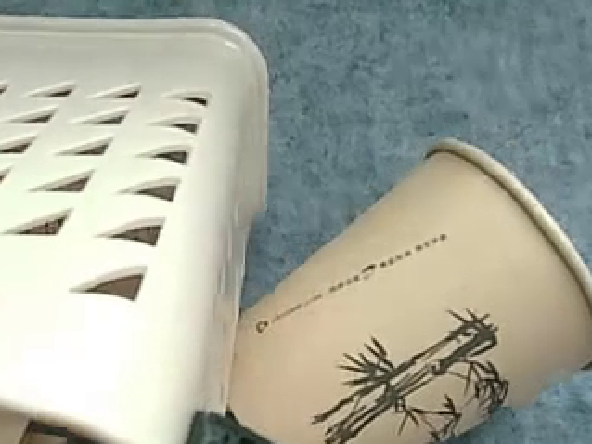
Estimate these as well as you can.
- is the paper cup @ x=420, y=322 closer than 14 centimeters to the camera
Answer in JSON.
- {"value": false}
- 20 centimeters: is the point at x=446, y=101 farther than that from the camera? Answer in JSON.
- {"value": true}
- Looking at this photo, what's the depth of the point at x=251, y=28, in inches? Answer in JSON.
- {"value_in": 11.7}
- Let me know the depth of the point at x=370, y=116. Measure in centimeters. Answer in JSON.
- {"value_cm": 28.9}
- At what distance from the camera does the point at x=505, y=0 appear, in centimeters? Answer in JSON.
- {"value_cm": 30.4}
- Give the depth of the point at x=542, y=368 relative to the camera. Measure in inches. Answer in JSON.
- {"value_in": 8.8}
